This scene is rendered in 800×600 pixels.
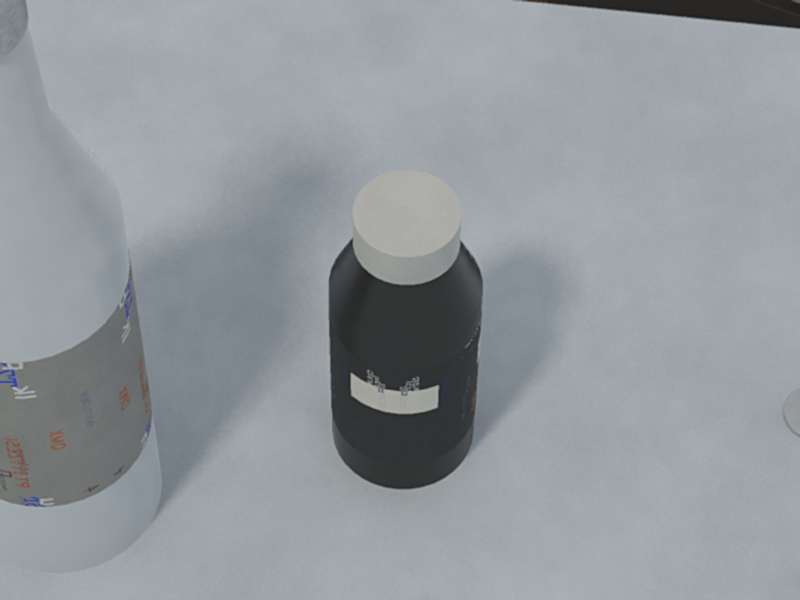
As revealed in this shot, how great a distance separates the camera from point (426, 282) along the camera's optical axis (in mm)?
639

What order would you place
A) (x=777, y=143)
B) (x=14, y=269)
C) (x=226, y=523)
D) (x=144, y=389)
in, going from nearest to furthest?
(x=14, y=269)
(x=144, y=389)
(x=226, y=523)
(x=777, y=143)

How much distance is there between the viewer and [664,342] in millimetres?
746

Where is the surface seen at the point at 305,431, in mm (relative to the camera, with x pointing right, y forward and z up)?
(-30, 725, -41)

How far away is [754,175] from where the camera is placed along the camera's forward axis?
78.5 cm

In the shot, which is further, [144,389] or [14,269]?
[144,389]

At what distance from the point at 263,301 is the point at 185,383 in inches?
1.57

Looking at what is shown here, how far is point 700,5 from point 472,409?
0.925m

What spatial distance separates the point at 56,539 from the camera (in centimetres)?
67.9

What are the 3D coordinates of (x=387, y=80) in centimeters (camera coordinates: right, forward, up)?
(-0.4, 80.8, 7.7)

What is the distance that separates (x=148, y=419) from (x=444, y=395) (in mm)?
87

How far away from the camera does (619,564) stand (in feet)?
2.293

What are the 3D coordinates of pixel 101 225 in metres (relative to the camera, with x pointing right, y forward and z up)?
(-0.076, 0.589, 0.019)

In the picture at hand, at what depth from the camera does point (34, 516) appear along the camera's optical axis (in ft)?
2.190

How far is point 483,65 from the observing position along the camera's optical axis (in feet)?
2.665

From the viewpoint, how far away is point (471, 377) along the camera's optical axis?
0.683 m

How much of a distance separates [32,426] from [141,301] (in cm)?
13.1

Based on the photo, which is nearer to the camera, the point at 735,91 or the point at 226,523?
the point at 226,523

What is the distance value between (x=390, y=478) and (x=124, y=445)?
0.092 metres

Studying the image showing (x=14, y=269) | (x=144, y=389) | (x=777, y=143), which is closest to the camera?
(x=14, y=269)

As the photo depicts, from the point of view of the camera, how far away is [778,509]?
2.331 feet

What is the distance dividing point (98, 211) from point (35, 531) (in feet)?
0.423
